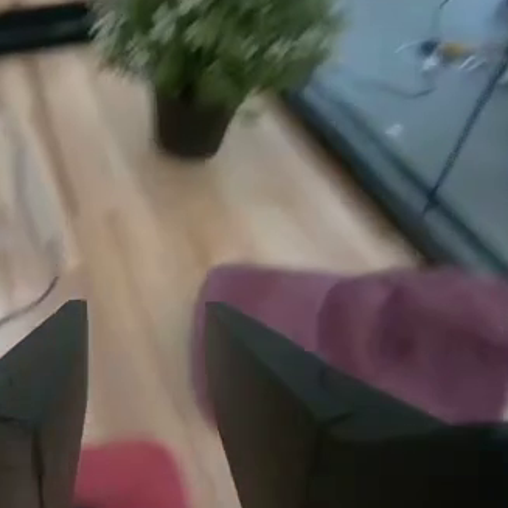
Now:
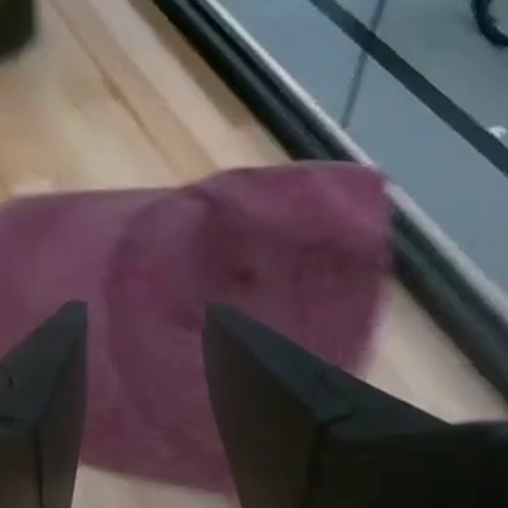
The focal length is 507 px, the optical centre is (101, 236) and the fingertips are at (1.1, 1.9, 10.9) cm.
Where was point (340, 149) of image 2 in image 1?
[472, 270]
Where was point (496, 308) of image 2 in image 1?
out of view
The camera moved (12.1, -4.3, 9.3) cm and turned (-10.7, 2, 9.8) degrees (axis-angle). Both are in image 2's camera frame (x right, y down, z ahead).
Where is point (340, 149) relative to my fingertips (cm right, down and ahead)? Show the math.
In image 1: (472, 270)
Lens distortion: small
Corrected for the turn = (472, 270) rotated by (10.7, -2, -9.8) degrees = (444, 114)
Parallax in x = 444 - 340 = 104 px
Pixels from centre = 444 - 101 = 343 px
Depth = (focal length × move right - pixels from centre × move ahead) / parallax = (507 × 12.1 - 343 × 9.3) / 104 = (6134.7 - 3189.9) / 104 = 2944.8 / 104 = 28.3 cm
Right of the camera ≈ 13.5 cm
Down from the camera ≈ -4.9 cm
Offset = (right, down, depth) - fingertips = (13.5, -4.9, 28.3) - (1.1, 1.9, 10.9) = (12.4, -6.8, 17.4) cm
Between the fingers? no
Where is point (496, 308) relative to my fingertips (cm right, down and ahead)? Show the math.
In image 1: out of view, so can't triangulate
Depth ≈ 23.6 cm
Right of the camera ≈ 18.7 cm
Down from the camera ≈ 3.4 cm
Offset = (right, down, depth) - fingertips = (18.7, 3.4, 23.6) - (1.1, 1.9, 10.9) = (17.6, 1.5, 12.7) cm
Between the fingers? no
